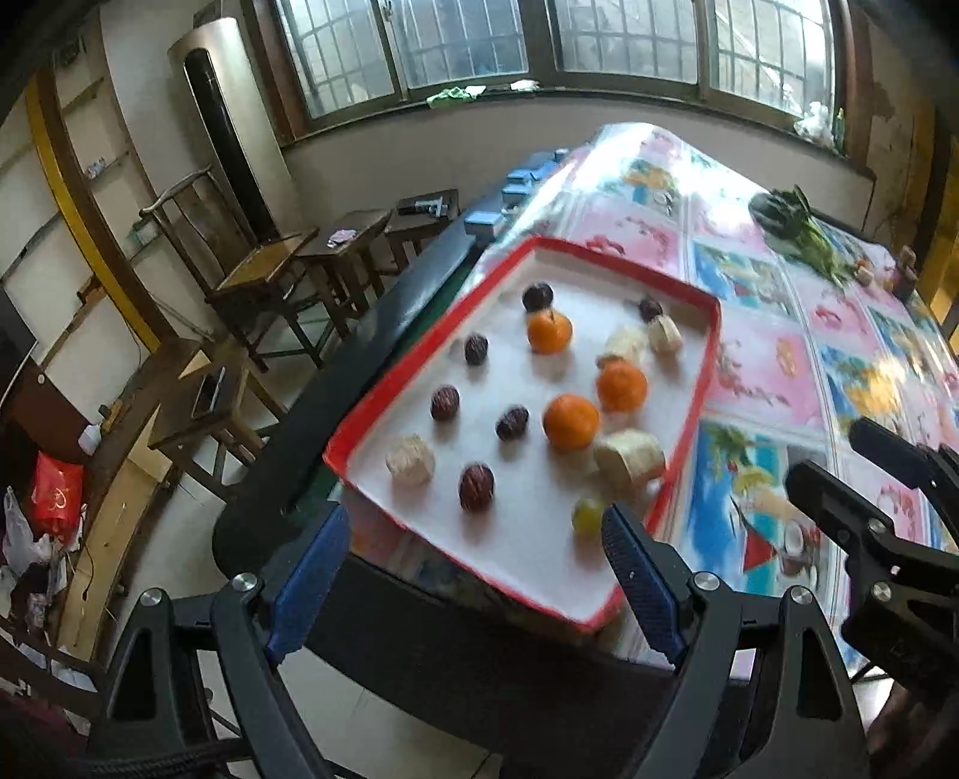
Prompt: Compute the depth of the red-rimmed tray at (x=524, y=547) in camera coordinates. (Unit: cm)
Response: The depth is 20.6 centimetres.

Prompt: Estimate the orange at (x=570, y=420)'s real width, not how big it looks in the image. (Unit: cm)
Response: Approximately 3.5 centimetres.

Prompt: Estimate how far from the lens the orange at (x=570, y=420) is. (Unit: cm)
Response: Somewhere near 22.2 centimetres.

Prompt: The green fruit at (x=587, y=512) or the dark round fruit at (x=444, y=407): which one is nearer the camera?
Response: That would be the green fruit.

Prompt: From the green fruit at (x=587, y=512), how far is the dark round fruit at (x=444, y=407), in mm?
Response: Best guess: 119 millimetres.

